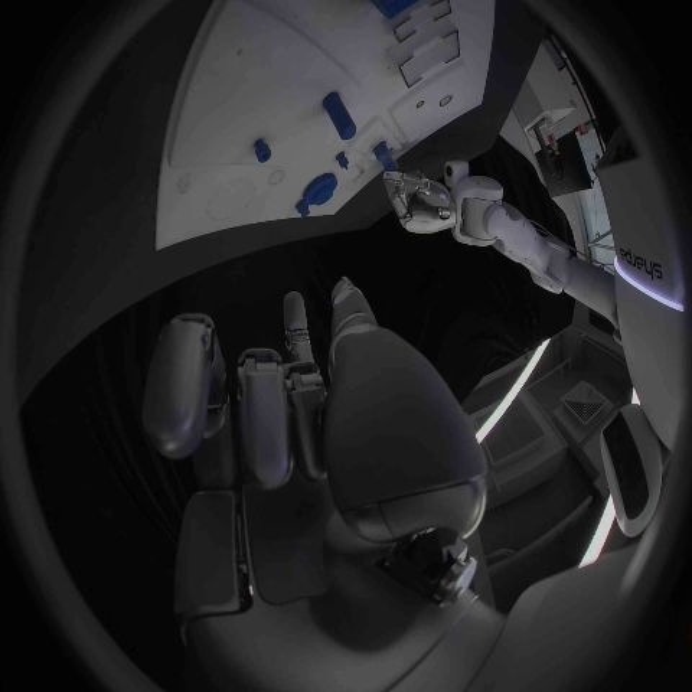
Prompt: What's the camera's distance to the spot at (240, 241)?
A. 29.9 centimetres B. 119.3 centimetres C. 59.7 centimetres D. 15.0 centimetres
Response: A

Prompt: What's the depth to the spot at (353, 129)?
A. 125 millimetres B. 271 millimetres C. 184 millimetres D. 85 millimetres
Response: A

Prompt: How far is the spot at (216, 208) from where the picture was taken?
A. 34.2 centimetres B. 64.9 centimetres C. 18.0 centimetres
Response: C

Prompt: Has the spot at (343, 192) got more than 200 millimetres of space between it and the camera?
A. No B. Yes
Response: B

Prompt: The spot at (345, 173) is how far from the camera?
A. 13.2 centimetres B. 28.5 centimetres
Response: B

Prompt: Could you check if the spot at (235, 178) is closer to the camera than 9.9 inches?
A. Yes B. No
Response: A

